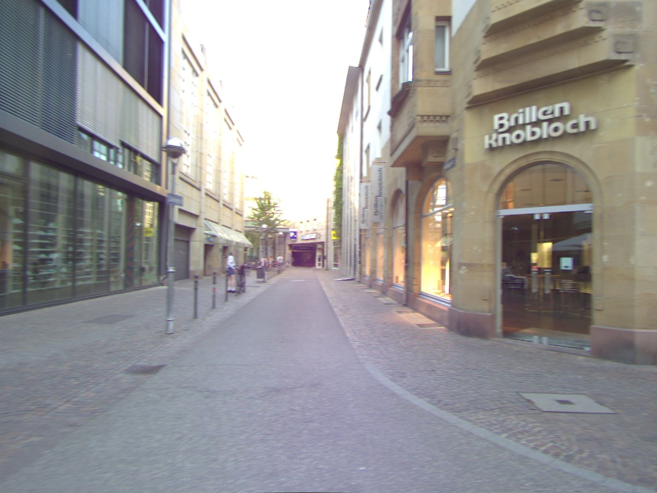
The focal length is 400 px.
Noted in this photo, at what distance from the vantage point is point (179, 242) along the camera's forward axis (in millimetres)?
23856

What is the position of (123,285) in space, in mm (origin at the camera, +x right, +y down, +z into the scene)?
(-7765, 1402, 14905)

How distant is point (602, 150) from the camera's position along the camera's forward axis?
6.34m

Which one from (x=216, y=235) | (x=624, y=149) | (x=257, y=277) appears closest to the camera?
(x=624, y=149)

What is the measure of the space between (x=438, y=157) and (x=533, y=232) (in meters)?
12.8

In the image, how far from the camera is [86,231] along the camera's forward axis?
1493 centimetres

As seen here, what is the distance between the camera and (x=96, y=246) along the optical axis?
523 inches

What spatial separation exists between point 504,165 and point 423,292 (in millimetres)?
4564

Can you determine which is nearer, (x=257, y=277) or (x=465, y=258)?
(x=465, y=258)

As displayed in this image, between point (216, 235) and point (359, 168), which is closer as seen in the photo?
point (359, 168)

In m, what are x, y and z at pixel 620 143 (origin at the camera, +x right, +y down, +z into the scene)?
(4.32, -1.46, 6.23)

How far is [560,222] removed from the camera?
19916 mm

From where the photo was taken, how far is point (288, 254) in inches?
2385

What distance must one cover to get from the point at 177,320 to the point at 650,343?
872cm

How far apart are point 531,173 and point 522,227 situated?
1710cm

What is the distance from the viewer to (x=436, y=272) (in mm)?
11705

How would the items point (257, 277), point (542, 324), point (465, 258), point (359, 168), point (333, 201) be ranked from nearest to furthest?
point (465, 258)
point (542, 324)
point (359, 168)
point (257, 277)
point (333, 201)

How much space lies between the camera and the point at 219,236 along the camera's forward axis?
30964mm

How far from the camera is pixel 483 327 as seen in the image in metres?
7.45

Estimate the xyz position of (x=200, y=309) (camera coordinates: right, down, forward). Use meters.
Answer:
(-3.54, 1.66, 10.94)

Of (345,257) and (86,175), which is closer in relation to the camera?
(86,175)

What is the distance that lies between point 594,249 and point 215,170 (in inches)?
1086

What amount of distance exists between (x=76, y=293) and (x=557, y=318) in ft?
43.5
